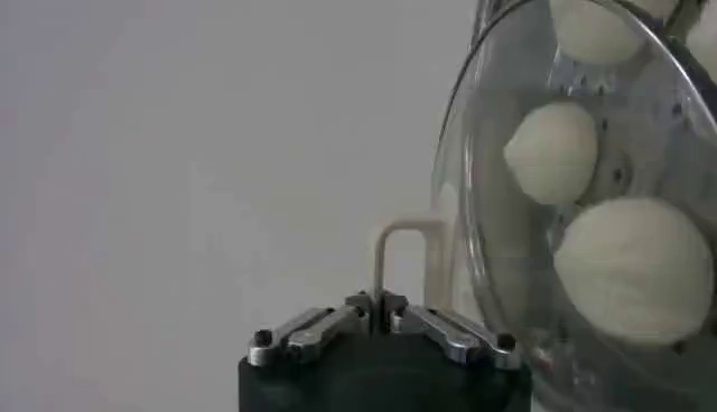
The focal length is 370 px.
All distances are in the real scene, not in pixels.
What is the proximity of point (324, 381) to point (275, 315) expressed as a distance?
51.5cm

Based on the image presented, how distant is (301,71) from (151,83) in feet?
0.687

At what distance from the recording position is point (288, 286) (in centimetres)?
58.6

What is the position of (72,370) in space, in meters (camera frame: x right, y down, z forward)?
(-0.467, 0.269, 0.604)

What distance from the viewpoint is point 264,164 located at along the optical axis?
21.52 inches

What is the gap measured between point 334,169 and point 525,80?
0.312 m

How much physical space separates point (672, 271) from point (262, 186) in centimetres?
48.4

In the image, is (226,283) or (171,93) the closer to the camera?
(171,93)

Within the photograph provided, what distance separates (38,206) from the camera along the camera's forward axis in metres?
0.550

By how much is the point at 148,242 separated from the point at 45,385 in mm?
311

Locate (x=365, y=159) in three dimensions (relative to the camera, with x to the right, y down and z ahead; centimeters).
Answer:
(1.4, -7.0, 55.0)

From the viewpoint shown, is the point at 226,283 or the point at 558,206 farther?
the point at 226,283

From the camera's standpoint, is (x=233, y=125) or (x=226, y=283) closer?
(x=233, y=125)

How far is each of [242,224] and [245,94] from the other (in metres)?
0.192

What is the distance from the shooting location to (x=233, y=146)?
0.535m

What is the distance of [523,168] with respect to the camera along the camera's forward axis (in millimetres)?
268

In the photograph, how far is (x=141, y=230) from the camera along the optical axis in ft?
1.849

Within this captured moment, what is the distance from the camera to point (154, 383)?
0.616 meters

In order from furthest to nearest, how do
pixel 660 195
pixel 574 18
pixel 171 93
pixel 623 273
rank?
pixel 171 93 → pixel 574 18 → pixel 660 195 → pixel 623 273

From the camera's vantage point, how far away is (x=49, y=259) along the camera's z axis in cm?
56.7

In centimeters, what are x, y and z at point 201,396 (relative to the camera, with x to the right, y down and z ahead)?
(-26.2, 32.3, 62.1)

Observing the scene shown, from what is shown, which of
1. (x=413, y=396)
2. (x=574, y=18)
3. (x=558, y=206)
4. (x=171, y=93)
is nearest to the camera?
(x=413, y=396)

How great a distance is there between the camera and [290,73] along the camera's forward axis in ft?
1.690
